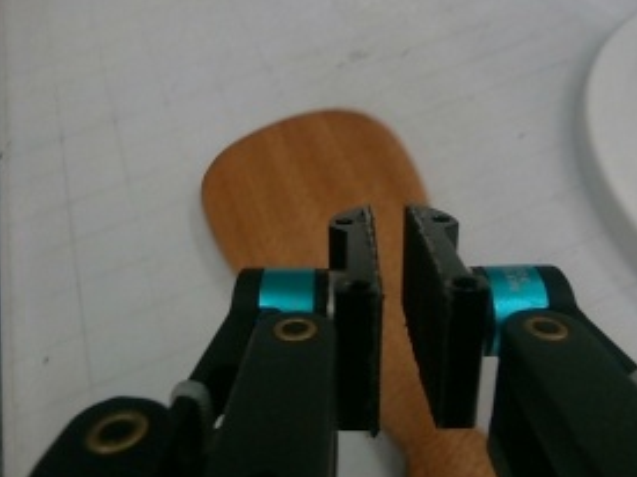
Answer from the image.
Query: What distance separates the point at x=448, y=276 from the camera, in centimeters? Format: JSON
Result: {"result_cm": 7.5}
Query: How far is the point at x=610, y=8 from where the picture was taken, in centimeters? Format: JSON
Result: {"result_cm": 22.9}
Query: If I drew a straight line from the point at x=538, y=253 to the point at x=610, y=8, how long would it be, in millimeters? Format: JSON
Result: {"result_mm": 147}
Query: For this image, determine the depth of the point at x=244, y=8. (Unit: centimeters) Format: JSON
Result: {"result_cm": 26.2}
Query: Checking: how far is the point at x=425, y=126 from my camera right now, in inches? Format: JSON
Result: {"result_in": 7.9}
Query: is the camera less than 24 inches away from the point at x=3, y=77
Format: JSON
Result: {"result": true}
